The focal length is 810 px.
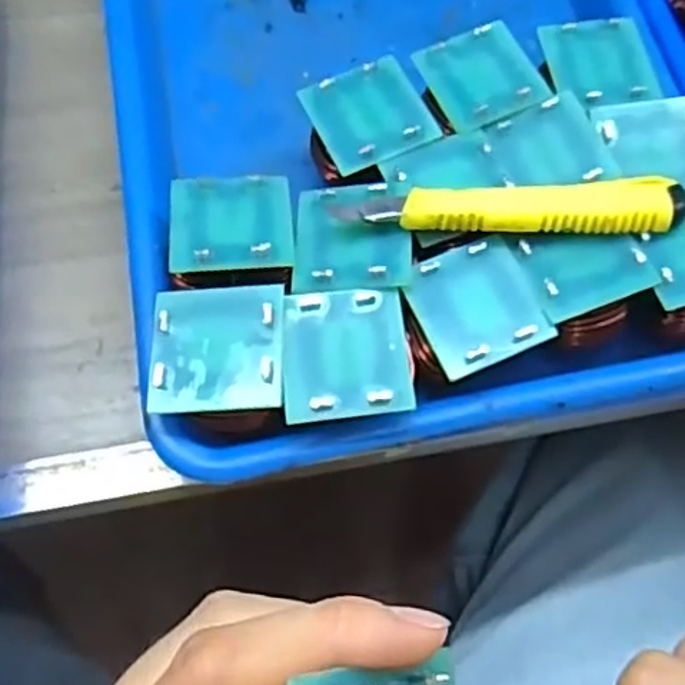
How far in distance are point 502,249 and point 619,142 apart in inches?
2.87

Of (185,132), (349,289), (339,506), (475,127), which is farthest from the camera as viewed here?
(339,506)

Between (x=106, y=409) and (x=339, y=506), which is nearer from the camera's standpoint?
(x=106, y=409)

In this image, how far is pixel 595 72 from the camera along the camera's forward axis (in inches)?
13.51

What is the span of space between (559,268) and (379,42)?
0.173 meters

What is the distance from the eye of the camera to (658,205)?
0.299 m

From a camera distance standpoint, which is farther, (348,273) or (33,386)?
(33,386)

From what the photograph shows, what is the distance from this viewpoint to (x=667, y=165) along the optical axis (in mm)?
320

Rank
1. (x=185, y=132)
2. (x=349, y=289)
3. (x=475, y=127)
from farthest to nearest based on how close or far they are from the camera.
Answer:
(x=185, y=132) > (x=475, y=127) > (x=349, y=289)

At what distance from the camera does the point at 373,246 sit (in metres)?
0.303

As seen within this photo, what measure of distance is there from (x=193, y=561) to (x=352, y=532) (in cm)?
20.3

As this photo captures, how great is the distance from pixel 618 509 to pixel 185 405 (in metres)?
0.294

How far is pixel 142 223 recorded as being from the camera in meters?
0.332

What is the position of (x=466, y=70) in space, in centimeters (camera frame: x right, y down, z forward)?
(5.3, -11.7, 34.1)

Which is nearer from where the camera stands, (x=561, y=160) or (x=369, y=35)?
(x=561, y=160)

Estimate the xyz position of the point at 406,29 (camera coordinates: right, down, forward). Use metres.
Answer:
(0.033, -0.160, 0.406)

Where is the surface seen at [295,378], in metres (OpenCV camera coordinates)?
(-0.016, 0.012, 0.286)

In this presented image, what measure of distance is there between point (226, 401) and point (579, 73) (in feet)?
0.676

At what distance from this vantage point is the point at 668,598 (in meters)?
0.434

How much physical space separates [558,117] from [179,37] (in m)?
0.194

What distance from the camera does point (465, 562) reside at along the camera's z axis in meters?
0.553

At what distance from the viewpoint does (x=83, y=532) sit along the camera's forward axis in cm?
100.6

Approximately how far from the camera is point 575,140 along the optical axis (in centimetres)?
32.4
